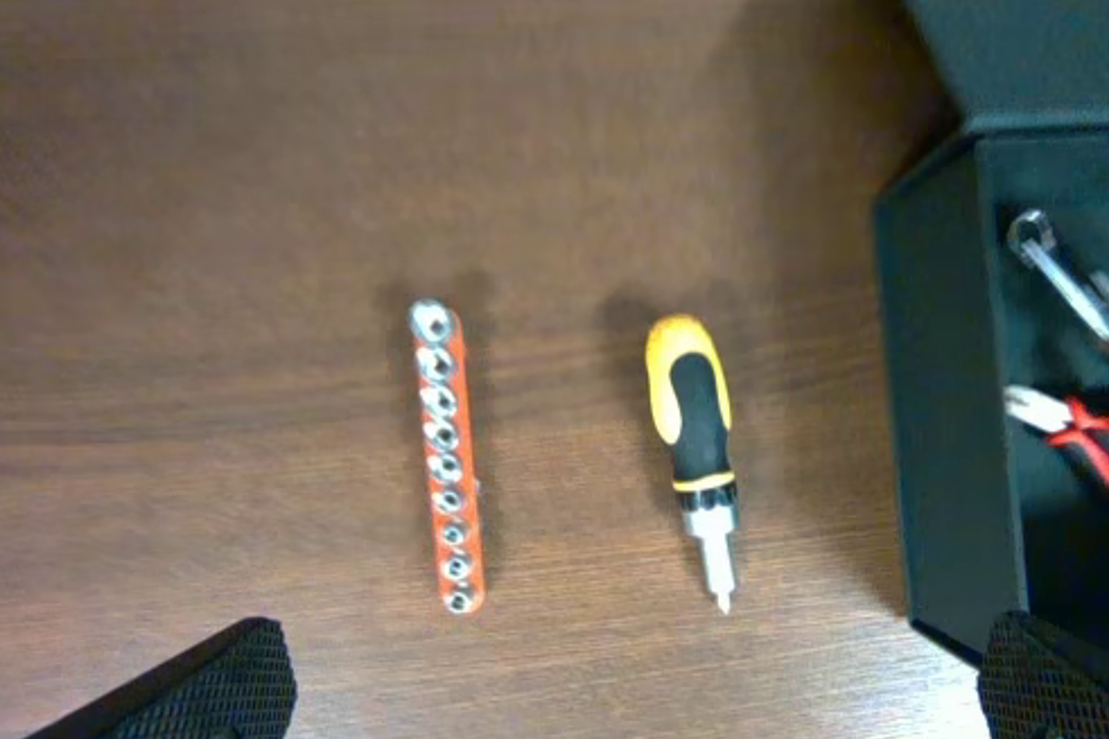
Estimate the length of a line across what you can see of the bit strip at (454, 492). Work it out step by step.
Real span ≈ 12.2 cm
Edge pixels: (433, 300), (468, 614)
Span in the image = √((468 − 433)² + (614 − 300)²) = 316 px
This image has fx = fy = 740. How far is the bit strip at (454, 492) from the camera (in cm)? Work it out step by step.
Depth = focal length × real span / span in the image = 740 × 12.2 / 316 = 28.6 cm
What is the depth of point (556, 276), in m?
0.306
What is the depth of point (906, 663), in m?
0.308
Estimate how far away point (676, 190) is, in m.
0.311
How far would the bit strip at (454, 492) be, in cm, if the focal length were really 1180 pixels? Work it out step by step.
Depth = focal length × real span / span in the image = 1180 × 12.2 / 316 = 45.6 cm
